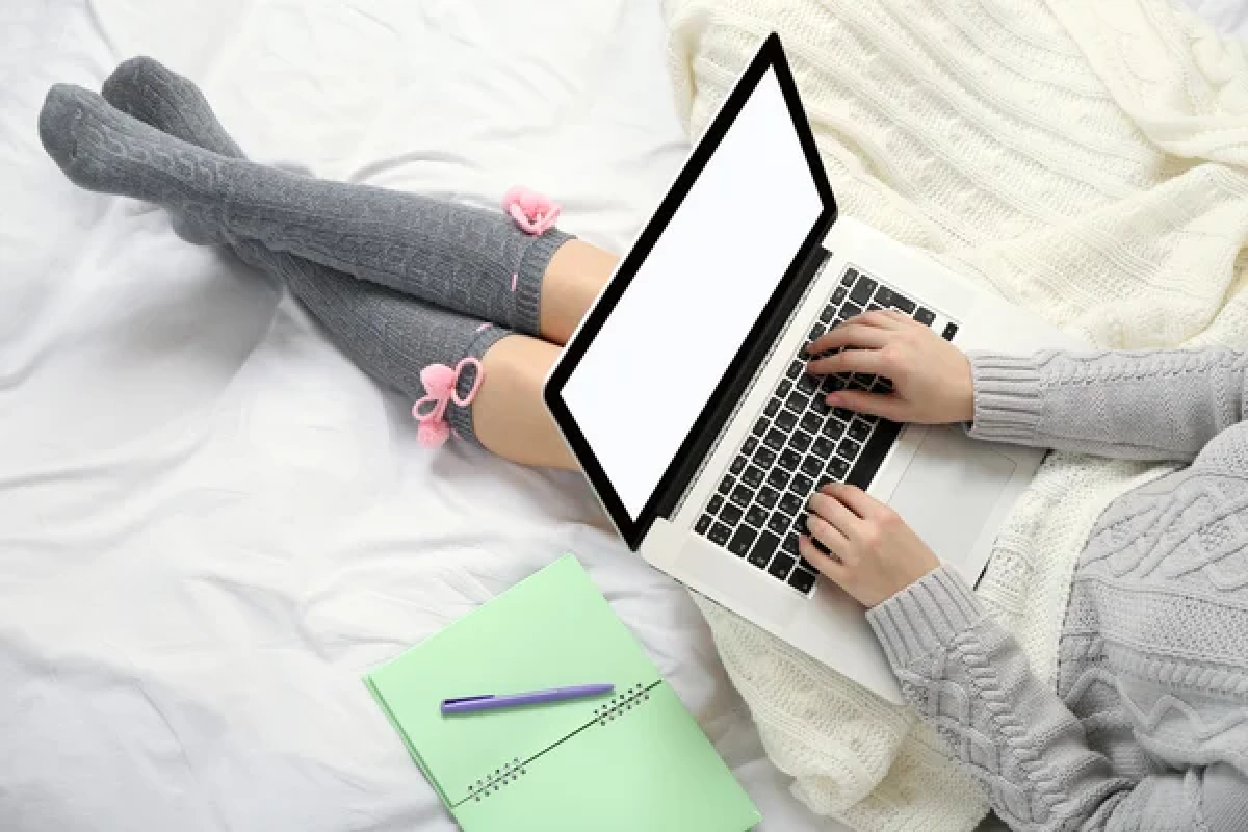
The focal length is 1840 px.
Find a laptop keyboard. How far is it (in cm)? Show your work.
Location: (803, 448)
Edge pixels: (745, 556), (887, 290)
Size in the image = sqrt((887 - 745)^2 + (556 - 290)^2) = 302 px
Physical size: about 23.9 cm
Distance = focal length * physical size / size in the image = 1840 * 23.9 / 302 = 145.6 cm
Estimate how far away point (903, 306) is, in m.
1.51
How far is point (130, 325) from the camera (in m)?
1.65
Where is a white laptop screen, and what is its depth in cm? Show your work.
Location: (695, 298)
Edge pixels: (608, 477), (791, 115)
Size in the image = sqrt((791 - 608)^2 + (477 - 115)^2) = 406 px
Physical size: about 30.6 cm
Distance = focal length * physical size / size in the image = 1840 * 30.6 / 406 = 138.7 cm
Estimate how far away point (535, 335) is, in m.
1.59
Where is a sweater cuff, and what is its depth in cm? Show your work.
Location: (924, 616)
Edge pixels: (880, 643), (970, 589)
Size in the image = sqrt((970 - 880)^2 + (643 - 589)^2) = 105 px
Physical size: about 8.0 cm
Distance = focal length * physical size / size in the image = 1840 * 8.0 / 105 = 140.2 cm
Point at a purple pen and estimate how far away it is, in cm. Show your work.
Location: (521, 697)
Edge pixels: (442, 708), (614, 687)
Size in the image = sqrt((614 - 442)^2 + (708 - 687)^2) = 173 px
Physical size: about 14.4 cm
Distance = focal length * physical size / size in the image = 1840 * 14.4 / 173 = 153.2 cm
